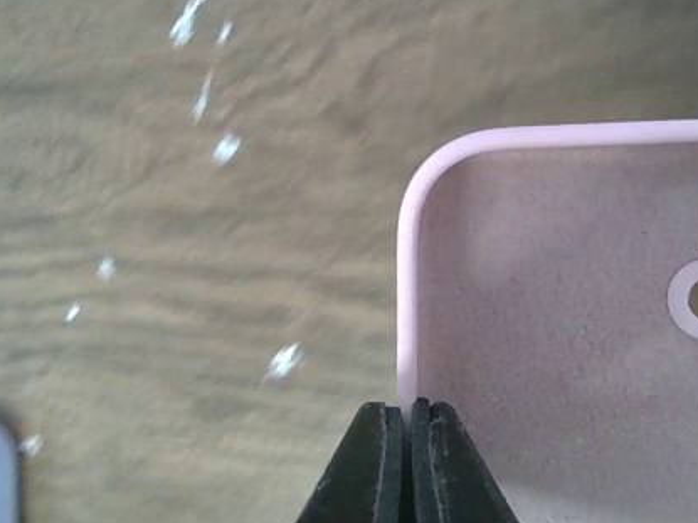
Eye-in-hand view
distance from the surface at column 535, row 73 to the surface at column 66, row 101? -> ~16.8 cm
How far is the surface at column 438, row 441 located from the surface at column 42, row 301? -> ~20.5 cm
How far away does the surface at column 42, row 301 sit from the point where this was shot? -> ~24.6 cm
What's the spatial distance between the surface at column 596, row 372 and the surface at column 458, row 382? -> ~2.6 cm
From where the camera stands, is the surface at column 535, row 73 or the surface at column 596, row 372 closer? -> the surface at column 596, row 372
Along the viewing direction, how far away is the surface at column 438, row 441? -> ~8.0 cm
